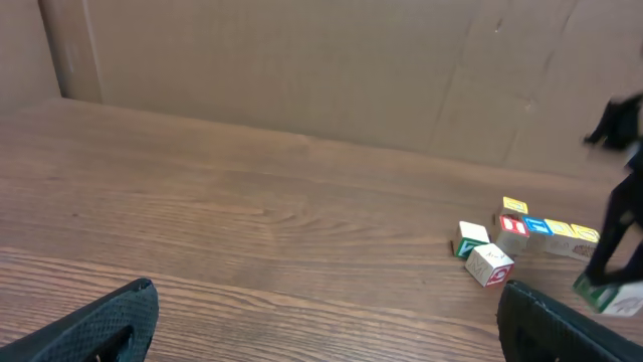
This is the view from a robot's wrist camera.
### depth of the point at (x=199, y=142)
a: 108.9 cm
b: 54.2 cm
b

### depth of the point at (x=60, y=147)
a: 24.0 cm
b: 47.3 cm
b

### the depth at the point at (x=215, y=345)?
a: 5.4 cm
b: 11.6 cm
c: 24.9 cm
c

### distance from camera to the point at (x=205, y=180)?
a: 44.5 cm
b: 20.4 cm
a

### what is distance of the point at (x=398, y=250) to the camera
a: 25.1 cm
b: 55.2 cm
c: 37.2 cm
c

### what's the gap in depth from the point at (x=101, y=256) to the point at (x=548, y=192)
a: 11.0 cm
b: 23.7 cm
b

